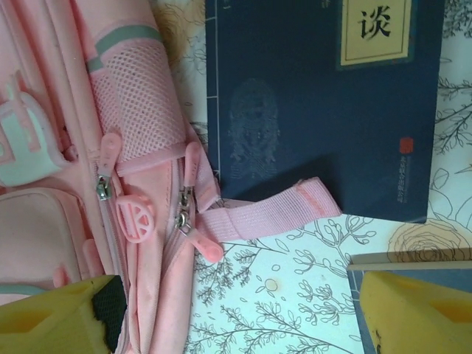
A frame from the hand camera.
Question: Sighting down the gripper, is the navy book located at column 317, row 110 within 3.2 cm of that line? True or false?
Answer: false

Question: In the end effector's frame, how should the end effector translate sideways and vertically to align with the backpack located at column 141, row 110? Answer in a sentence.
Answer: To line the gripper up with the backpack located at column 141, row 110 in its own frame, it should move 6.3 cm to the left and 3.1 cm up.

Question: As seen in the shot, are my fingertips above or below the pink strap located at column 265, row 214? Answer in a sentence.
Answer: The fingertips appear below the pink strap located at column 265, row 214 in the shot.

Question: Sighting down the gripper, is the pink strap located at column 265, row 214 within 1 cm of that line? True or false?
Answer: false

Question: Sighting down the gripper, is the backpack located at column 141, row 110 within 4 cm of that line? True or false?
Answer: false

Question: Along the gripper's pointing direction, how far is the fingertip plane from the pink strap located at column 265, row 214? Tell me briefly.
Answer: 7.5 cm in the pointing direction.

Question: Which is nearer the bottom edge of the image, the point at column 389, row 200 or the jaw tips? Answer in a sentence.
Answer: The jaw tips are nearer the bottom of the image than the point at column 389, row 200.

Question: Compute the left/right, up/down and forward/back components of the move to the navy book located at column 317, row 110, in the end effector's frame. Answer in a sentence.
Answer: Move the gripper 4.3 cm to the right, 3.8 cm up and 8.7 cm forward.

